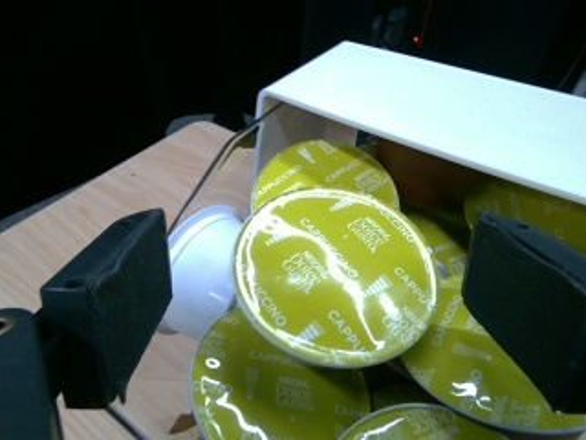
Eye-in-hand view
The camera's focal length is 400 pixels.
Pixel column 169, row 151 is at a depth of 0.55 meters.
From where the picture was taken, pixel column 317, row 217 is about 0.11 meters away.
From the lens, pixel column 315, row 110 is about 0.14 meters away.
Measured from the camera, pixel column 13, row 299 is 0.37 meters away.
